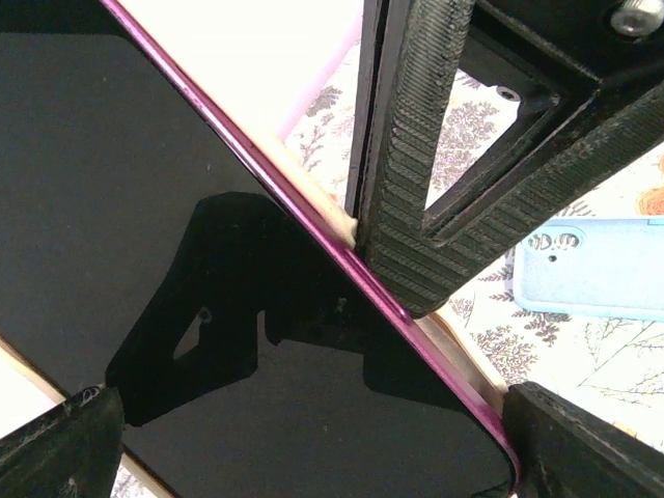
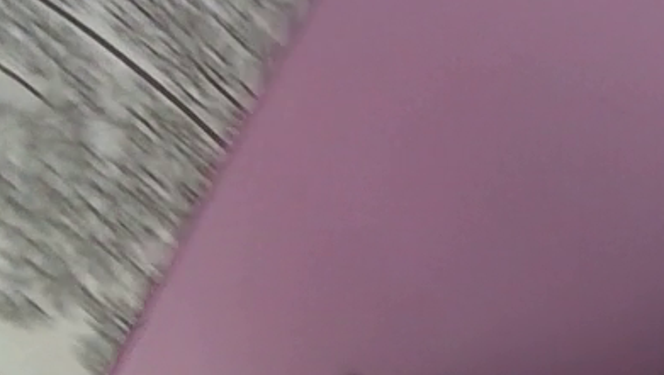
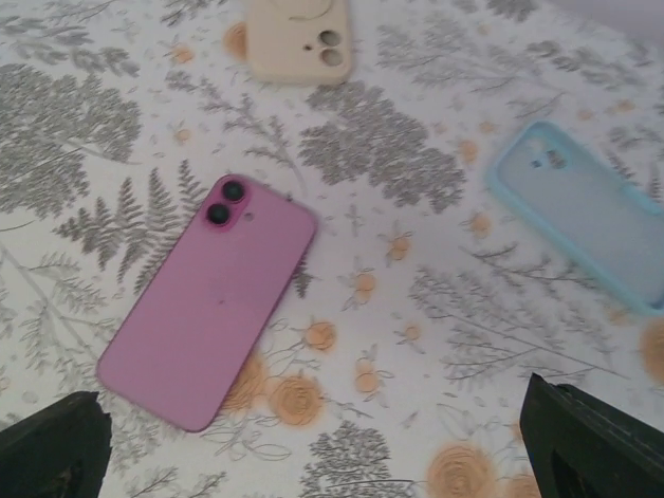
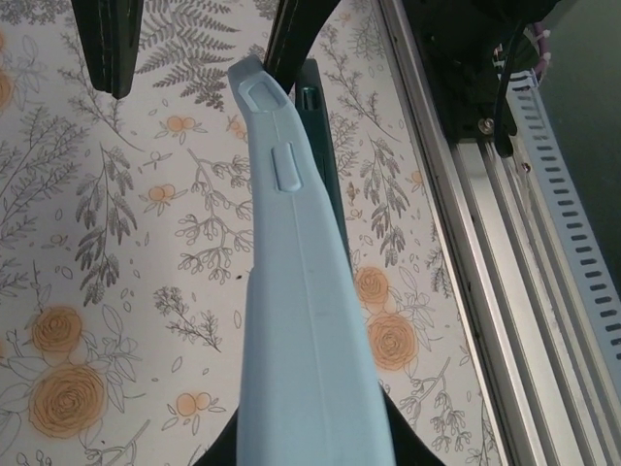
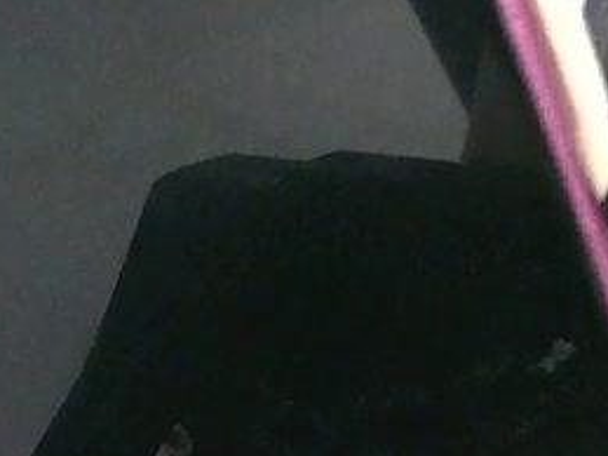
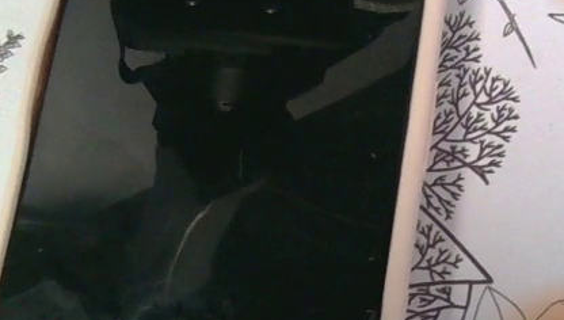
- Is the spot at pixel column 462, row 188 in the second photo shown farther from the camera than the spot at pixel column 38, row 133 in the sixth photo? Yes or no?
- No
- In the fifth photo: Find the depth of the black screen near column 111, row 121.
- About 7.8 centimeters
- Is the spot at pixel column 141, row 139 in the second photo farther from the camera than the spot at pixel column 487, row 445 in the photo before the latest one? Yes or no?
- Yes
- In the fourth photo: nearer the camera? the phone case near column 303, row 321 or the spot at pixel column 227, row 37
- The phone case near column 303, row 321
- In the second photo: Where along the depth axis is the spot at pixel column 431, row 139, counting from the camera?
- About 10.0 centimeters
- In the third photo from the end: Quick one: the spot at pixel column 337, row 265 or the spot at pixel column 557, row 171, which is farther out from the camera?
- The spot at pixel column 557, row 171
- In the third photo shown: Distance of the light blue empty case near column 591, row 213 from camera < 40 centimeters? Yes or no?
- Yes
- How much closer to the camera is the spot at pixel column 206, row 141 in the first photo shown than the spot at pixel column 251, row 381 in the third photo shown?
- 17.3 centimeters
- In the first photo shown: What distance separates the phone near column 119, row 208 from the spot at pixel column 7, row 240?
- About 3.6 centimeters
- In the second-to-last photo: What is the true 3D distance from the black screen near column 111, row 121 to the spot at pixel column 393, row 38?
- About 2.2 centimeters
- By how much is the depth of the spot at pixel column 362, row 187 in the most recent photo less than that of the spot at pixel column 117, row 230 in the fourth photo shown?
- 17.3 centimeters
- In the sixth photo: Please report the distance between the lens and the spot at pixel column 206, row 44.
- About 11.3 centimeters
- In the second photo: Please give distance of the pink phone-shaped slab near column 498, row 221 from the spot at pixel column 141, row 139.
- About 5.1 centimeters
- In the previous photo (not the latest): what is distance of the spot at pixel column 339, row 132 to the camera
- About 7.5 centimeters
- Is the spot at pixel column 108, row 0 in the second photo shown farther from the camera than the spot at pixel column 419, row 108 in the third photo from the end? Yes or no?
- No
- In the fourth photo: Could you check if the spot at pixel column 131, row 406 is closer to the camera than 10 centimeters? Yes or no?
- No
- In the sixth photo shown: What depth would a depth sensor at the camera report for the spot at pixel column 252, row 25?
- About 11.2 centimeters
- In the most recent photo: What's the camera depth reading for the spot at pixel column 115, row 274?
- About 11.0 centimeters
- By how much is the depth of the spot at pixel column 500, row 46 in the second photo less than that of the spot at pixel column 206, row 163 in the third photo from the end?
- 20.6 centimeters
